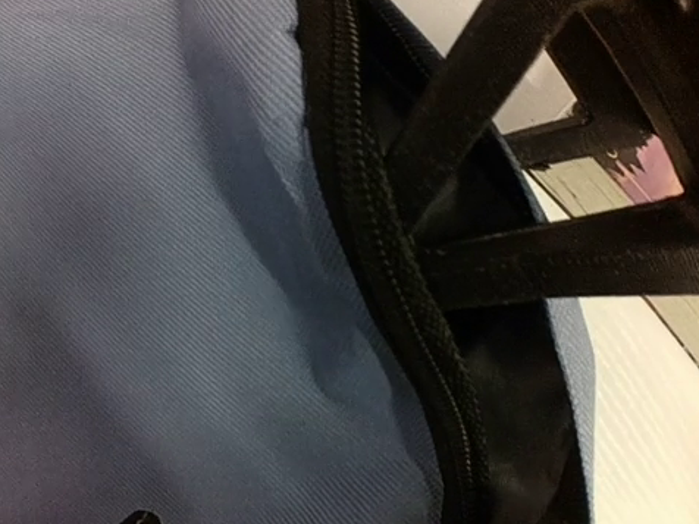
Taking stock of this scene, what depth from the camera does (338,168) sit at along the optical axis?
89 mm

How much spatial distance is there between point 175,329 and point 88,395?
35 mm

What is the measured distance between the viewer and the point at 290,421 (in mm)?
120

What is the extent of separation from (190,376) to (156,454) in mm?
25

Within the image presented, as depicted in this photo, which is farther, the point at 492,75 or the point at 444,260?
the point at 444,260

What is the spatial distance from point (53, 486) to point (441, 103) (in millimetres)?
141

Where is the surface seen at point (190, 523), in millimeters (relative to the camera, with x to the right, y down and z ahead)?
(-44, 72, 120)

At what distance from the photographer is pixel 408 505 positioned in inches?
4.50

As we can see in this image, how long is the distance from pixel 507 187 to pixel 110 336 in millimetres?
107

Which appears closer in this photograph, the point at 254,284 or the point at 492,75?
the point at 492,75

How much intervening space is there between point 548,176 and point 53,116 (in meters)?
0.168

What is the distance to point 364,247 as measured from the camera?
89mm

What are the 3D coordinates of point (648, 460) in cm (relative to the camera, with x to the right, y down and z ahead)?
(11.9, 7.7, 16.3)

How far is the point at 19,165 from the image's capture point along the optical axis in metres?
0.128

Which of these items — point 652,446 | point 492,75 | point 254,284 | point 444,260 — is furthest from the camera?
point 652,446

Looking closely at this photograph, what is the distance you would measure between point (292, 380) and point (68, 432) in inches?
2.74

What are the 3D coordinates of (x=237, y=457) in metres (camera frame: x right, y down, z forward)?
(-0.029, 0.050, 0.121)

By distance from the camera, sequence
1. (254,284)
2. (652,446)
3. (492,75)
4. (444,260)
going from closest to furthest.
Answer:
(492,75) → (444,260) → (254,284) → (652,446)

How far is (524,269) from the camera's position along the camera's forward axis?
80 mm

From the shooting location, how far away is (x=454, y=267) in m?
0.087

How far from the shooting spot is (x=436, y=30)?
19.2 centimetres

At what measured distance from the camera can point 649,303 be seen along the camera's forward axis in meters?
0.179

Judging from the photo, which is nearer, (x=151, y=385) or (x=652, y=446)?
(x=151, y=385)
